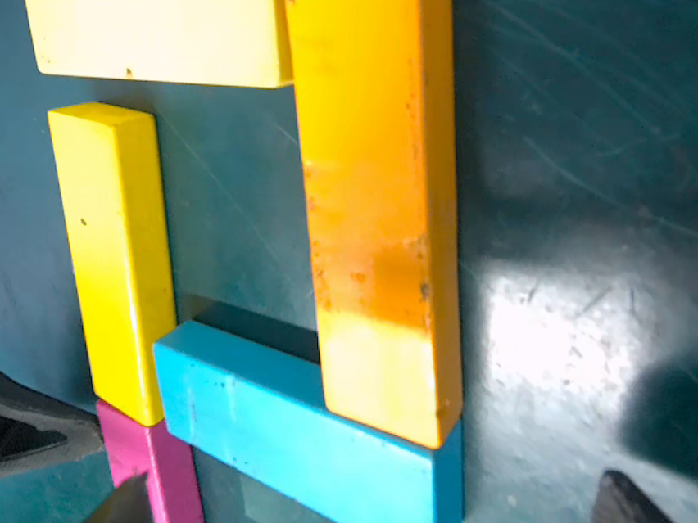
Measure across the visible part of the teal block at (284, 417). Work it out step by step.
Physical span ≈ 9.3 cm
Opposite edges: (155, 352), (462, 506)
Span in pixels = √((462 - 155)² + (506 - 352)²) = 343 px
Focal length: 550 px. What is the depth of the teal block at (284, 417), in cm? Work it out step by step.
Distance = focal length × physical span / span in pixels = 550 × 9.3 / 343 = 14.9 cm
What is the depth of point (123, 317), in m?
0.166
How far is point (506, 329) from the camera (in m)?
0.112
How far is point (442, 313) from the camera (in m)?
0.111
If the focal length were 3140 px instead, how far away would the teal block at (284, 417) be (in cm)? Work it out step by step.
Distance = focal length × physical span / span in pixels = 3140 × 9.3 / 343 = 85.1 cm
